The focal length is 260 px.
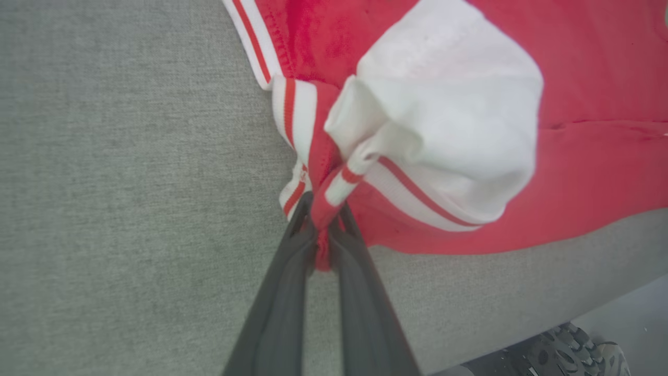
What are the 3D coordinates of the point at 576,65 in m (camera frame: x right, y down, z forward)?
(0.206, -0.096, 0.205)

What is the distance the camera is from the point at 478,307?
174 millimetres

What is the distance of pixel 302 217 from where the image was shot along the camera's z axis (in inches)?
3.55

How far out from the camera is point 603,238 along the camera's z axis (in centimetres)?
20.9

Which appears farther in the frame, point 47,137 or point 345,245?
point 47,137

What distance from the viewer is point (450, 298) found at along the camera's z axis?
6.61 inches

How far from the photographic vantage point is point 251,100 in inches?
5.48

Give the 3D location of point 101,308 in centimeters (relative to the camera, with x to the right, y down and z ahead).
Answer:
(-11.1, 6.2, 11.6)

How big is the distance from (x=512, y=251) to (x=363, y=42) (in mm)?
176

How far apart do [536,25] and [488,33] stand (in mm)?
181

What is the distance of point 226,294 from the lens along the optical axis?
131 millimetres

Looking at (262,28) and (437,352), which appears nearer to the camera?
(262,28)

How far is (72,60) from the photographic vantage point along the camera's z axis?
0.12 m

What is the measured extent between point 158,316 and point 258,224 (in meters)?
0.07

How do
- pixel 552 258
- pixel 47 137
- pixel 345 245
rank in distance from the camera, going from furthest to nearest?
pixel 552 258 > pixel 47 137 > pixel 345 245

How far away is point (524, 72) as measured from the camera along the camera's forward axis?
8.0 cm

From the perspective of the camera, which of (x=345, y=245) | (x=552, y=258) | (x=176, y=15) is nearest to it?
(x=345, y=245)

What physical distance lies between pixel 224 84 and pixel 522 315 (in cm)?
25.7

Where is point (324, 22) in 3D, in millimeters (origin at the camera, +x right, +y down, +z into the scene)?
(-5, -88, 141)

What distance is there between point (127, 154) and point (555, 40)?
1.025 ft

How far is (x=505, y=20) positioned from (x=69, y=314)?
1.064 ft

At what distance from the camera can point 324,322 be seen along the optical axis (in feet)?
0.48

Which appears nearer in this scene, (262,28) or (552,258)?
(262,28)
